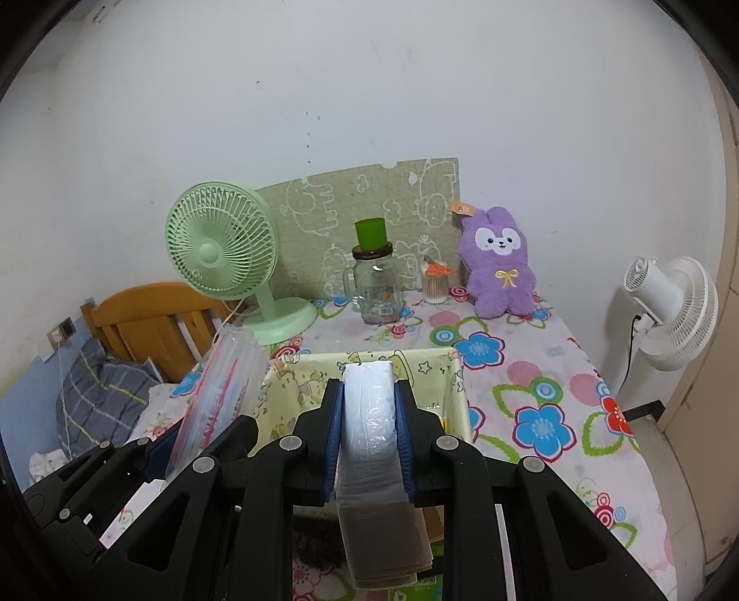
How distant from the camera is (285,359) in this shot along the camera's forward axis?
30.4cm

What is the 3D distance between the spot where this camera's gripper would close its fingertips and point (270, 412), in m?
0.178

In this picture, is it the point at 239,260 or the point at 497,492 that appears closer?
the point at 497,492

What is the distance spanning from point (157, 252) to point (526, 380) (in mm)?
935

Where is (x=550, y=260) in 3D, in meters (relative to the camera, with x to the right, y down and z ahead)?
(0.425, -0.131, 0.552)

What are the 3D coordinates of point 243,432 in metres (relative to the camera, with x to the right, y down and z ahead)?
(-0.060, 0.056, 0.121)

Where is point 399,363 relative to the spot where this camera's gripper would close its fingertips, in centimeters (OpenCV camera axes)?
(3.2, 1.0, 15.5)

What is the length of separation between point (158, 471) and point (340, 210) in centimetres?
56.4

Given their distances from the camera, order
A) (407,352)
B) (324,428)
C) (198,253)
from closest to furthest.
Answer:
(324,428), (407,352), (198,253)

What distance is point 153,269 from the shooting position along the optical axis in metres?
0.687

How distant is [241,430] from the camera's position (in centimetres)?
12.0

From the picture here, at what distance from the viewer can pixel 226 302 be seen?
658 mm

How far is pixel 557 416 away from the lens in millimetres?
270

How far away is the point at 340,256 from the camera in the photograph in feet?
2.040

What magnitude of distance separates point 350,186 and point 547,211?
1.416 ft

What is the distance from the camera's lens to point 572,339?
0.381 metres

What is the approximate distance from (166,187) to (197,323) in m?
0.401

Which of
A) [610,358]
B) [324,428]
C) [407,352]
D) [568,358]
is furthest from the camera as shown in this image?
[610,358]

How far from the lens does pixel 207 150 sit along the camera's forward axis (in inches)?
20.13

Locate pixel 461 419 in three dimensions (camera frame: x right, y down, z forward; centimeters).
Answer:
(7.2, 7.8, 19.9)

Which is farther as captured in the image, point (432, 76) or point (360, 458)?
point (432, 76)

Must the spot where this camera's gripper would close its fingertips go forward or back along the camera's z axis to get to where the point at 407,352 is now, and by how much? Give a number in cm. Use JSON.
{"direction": "forward", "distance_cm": 15.0}

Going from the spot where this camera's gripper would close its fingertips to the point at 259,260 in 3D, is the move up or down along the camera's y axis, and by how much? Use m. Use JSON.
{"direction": "up", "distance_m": 0.127}

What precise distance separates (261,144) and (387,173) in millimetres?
284

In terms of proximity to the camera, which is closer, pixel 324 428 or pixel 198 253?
pixel 324 428

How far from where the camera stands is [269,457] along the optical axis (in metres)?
0.070

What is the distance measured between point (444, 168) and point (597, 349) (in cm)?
68.1
